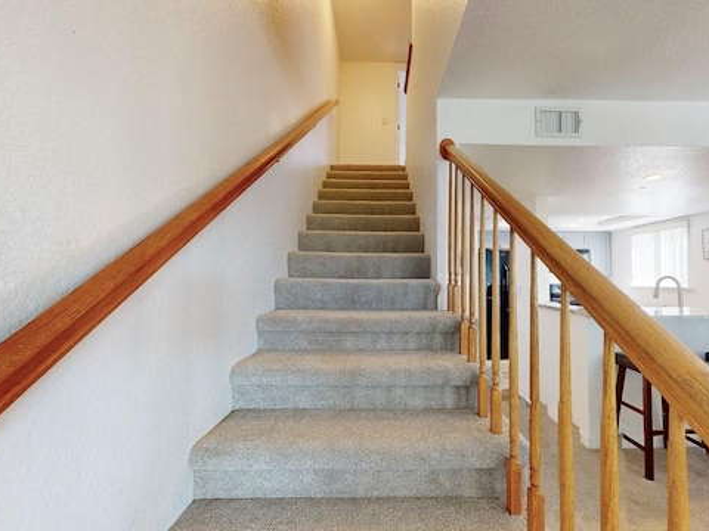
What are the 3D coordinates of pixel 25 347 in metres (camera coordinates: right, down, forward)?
(-0.48, 0.12, 0.59)

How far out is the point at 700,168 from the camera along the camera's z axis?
248cm

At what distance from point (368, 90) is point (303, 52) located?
10.4 feet

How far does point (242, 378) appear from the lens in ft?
4.93

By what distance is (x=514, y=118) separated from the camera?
2062 mm

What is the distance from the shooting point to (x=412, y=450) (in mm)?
1183

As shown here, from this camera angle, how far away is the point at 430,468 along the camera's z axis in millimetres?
1177

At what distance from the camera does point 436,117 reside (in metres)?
2.13

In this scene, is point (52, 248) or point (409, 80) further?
point (409, 80)

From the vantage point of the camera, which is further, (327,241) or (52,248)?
(327,241)

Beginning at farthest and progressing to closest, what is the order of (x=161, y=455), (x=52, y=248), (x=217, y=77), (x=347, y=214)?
1. (x=347, y=214)
2. (x=217, y=77)
3. (x=161, y=455)
4. (x=52, y=248)

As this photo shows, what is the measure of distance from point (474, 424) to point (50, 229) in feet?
4.26

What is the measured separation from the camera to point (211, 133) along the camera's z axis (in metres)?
1.32

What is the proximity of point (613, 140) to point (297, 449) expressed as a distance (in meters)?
2.23

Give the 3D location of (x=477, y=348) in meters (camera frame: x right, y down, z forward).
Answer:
(0.54, 0.36, 1.60)

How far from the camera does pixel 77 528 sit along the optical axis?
794mm

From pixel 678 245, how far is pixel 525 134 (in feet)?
16.5

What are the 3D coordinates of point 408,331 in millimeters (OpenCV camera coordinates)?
(261, 310, 1765)

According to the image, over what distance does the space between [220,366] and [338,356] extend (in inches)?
18.9

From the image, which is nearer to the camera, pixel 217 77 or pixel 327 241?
pixel 217 77

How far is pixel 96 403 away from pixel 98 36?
76 centimetres

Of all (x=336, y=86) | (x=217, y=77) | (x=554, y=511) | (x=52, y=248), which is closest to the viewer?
(x=52, y=248)

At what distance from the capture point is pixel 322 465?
47.0 inches
